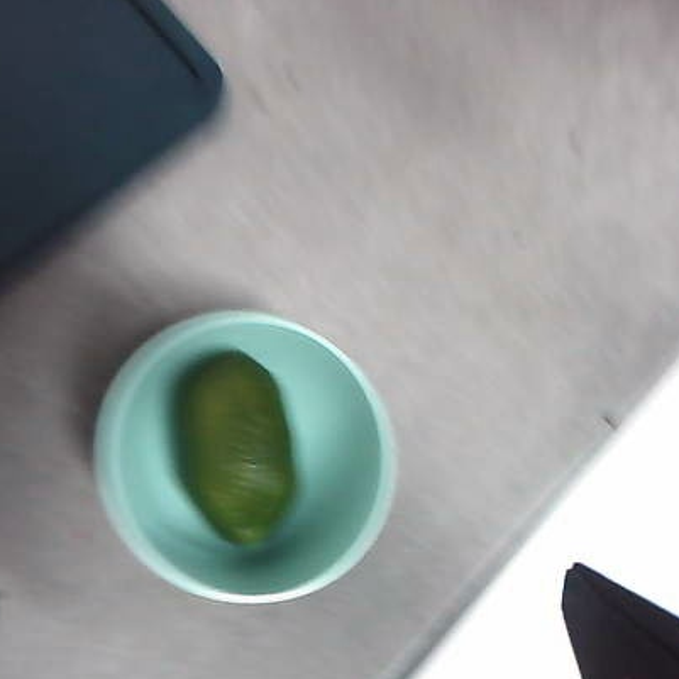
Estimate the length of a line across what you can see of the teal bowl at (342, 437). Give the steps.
Actual span ≈ 12.2 cm
Opposite edges: (245, 312), (245, 601)
Apparent span = 601 − 312 = 289 px
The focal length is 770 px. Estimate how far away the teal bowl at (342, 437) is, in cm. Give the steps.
Distance from the camera = focal length × actual span / apparent span = 770 × 12.2 / 289 = 32.5 cm
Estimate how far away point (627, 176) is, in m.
0.449
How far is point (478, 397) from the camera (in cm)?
40.3
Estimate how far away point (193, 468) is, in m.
0.327
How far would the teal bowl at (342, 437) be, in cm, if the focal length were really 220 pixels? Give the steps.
Distance from the camera = focal length × actual span / apparent span = 220 × 12.2 / 289 = 9.3 cm
